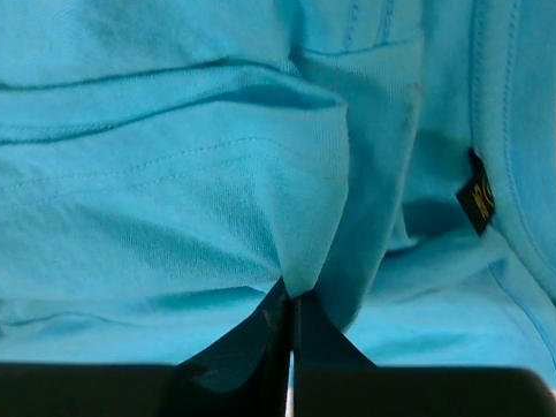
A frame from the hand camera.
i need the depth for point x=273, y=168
The camera is separated from point x=273, y=168 by 4.9 in.

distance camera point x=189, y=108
The distance between the lens and point x=189, y=108 is 4.9 in.

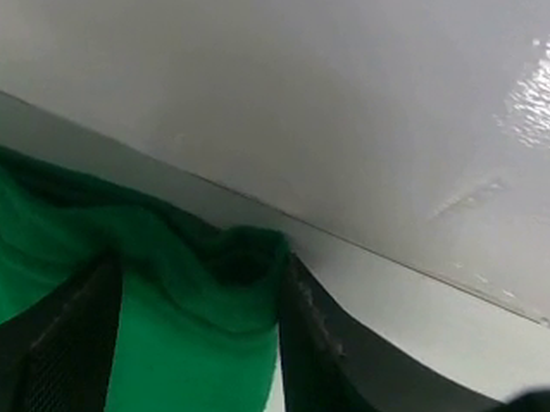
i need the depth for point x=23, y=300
The camera is separated from point x=23, y=300 by 5.8 in.

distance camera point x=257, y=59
The distance between the lens and point x=257, y=59 is 4.5 in.

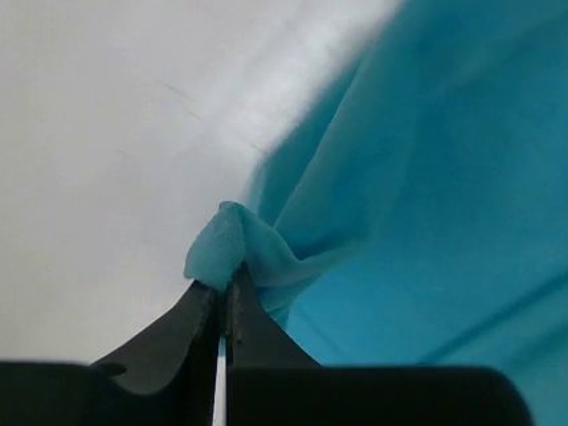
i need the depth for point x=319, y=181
The camera is separated from point x=319, y=181 by 7.5 in.

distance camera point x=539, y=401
The distance between the lens and point x=539, y=401 is 8.6 in.

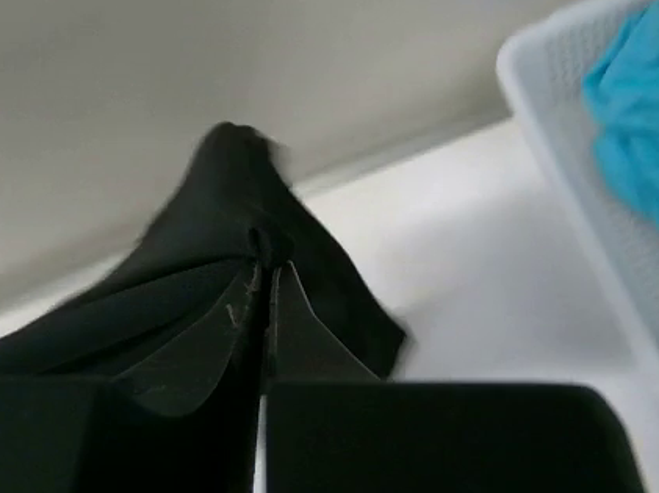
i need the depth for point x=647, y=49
The camera is separated from point x=647, y=49 by 20.8 in.

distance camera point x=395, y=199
The distance between the lens and point x=395, y=199 is 25.9 in.

